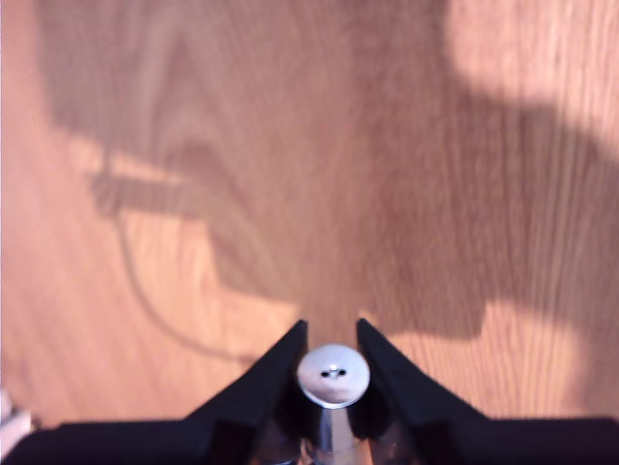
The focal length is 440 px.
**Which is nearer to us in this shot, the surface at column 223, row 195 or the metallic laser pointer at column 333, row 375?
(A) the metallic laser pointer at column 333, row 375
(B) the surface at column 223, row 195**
A

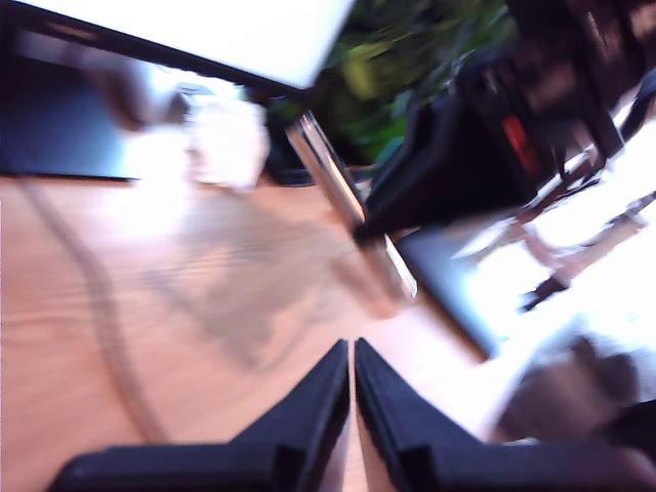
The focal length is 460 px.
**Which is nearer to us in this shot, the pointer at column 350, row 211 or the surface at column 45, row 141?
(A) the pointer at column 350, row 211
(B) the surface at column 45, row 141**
A

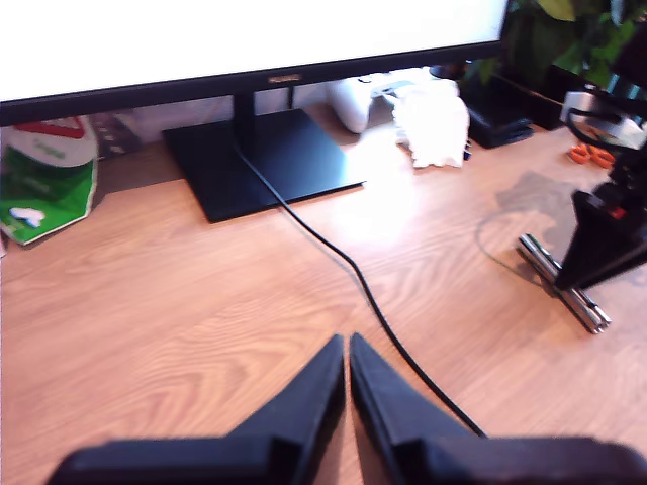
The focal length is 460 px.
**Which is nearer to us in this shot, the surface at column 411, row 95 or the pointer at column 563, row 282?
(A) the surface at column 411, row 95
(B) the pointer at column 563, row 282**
B

